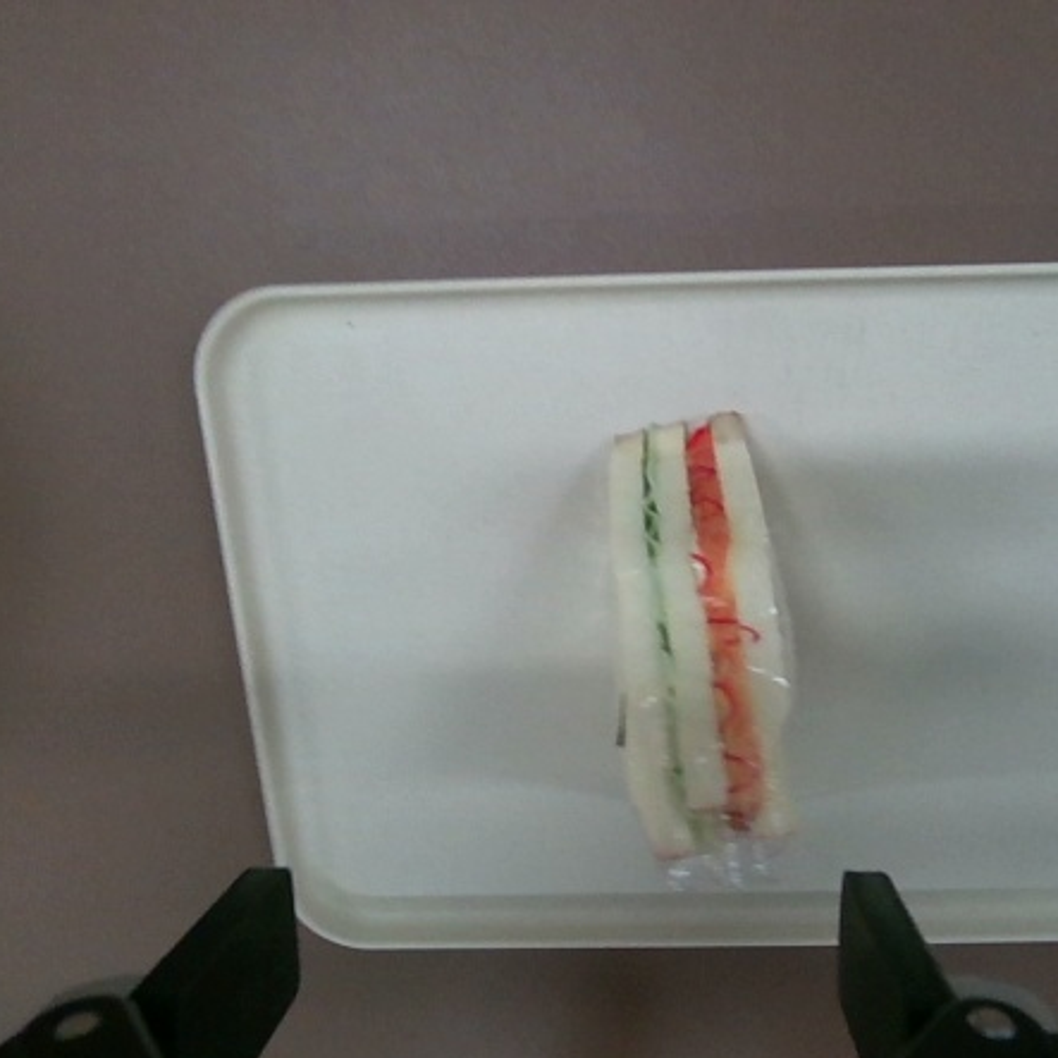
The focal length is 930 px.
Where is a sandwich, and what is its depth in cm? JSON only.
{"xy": [696, 636], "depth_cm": 28.7}
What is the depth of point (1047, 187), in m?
0.306
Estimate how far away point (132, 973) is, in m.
0.411
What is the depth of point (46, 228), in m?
0.319
